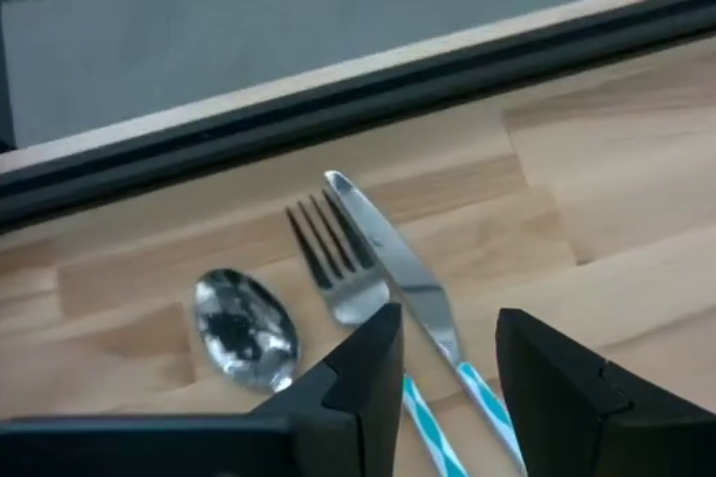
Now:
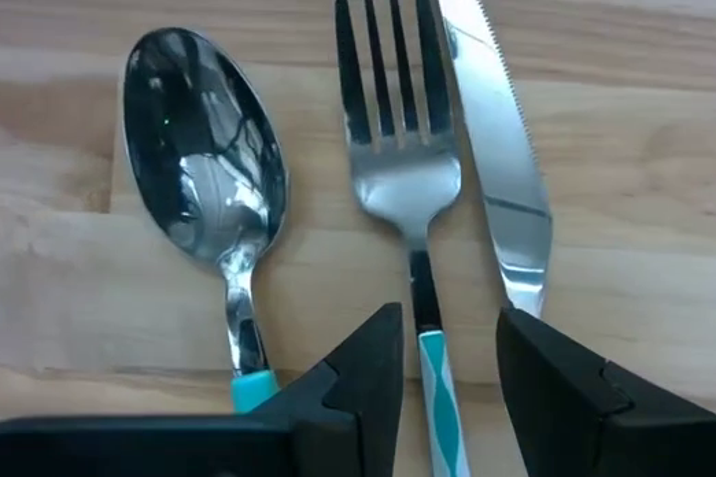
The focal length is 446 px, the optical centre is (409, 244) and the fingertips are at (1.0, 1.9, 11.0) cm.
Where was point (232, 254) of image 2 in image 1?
[277, 377]
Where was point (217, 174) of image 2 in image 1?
[258, 339]
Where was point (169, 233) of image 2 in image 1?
[237, 379]
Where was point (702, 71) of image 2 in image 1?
[490, 188]
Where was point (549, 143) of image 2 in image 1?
[426, 252]
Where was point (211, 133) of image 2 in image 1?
[249, 317]
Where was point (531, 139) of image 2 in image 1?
[416, 252]
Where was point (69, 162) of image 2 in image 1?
[163, 361]
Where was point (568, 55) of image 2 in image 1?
[418, 204]
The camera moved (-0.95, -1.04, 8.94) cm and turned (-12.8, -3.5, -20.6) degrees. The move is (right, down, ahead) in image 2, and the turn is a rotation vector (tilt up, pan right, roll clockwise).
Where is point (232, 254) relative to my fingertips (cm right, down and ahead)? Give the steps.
Same point in image 1: (277, 377)
Lens distortion: small
Without the rotation = (277, 377) rotated by (12.8, 3.5, 20.6) degrees = (290, 227)
Parallax in x = 290 − 232 = 58 px
Pixels from centre = 290 − 409 = -119 px
Depth = (focal length × move right − pixels from centre × move ahead) / parallax = (446 × (-0.95) − (-119) × 8.94) / 58 = (-423.7 − (-1063.86)) / 58 = 640.16 / 58 = 11.0 cm
Right of the camera = (x − centre x) × depth / focal length = (232 − 409) × 11.0 / 446 = -4.4 cm
Down from the camera = (y − centre y) × depth / focal length = (254 − 244) × 11.0 / 446 = 0.2 cm
From the fingertips = (right, down, depth) − fingertips = (-4.4, 0.2, 11.0) − (1.0, 1.9, 11.0) = (-5.4, -1.7, 0.0) cm
Between the fingers? no
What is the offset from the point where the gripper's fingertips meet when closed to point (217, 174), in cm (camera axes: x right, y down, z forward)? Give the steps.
Same point in image 1: (258, 339)
Lens distortion: small
Without the rotation = (258, 339) rotated by (12.8, 3.5, 20.6) degrees = (283, 187)
Parallax in x = 283 − 217 = 66 px
Pixels from centre = 283 − 409 = -126 px
Depth = (focal length × move right − pixels from centre × move ahead) / parallax = (446 × (-0.95) − (-126) × 8.94) / 66 = (-423.7 − (-1126.44)) / 66 = 702.74 / 66 = 10.6 cm
Right of the camera = (x − centre x) × depth / focal length = (217 − 409) × 10.6 / 446 = -4.6 cm
Down from the camera = (y − centre y) × depth / focal length = (174 − 244) × 10.6 / 446 = -1.7 cm
From the fingertips = (right, down, depth) − fingertips = (-4.6, -1.7, 10.6) − (1.0, 1.9, 11.0) = (-5.6, -3.6, -0.4) cm
Between the fingers? no
